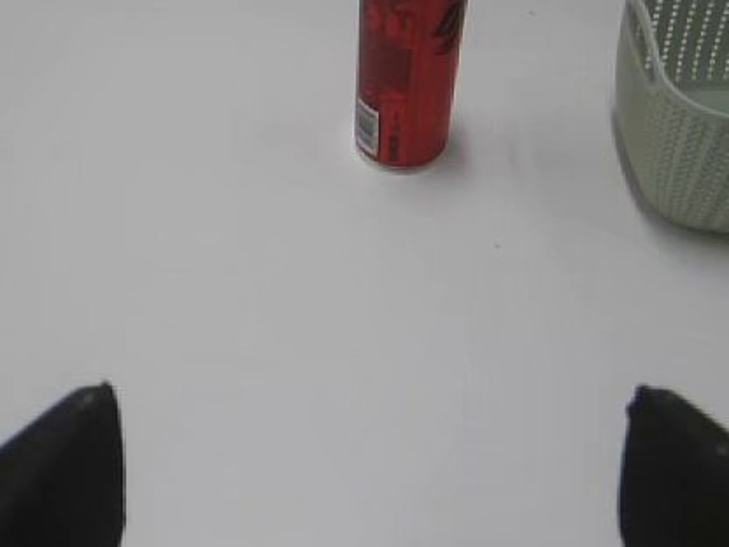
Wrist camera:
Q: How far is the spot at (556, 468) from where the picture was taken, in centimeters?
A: Estimated at 38.7 centimetres.
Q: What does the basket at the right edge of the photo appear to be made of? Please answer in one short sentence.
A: The basket appears to be made of plastic.
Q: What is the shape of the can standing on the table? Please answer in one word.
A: Cylindrical
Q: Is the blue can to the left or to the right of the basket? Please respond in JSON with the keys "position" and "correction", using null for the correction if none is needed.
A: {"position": "left", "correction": "The can is red, not blue."}
